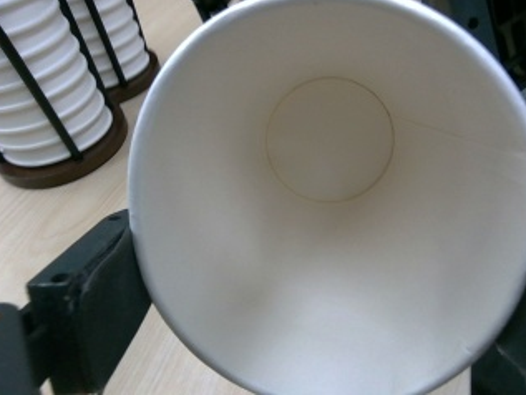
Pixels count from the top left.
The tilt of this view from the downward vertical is 41°.
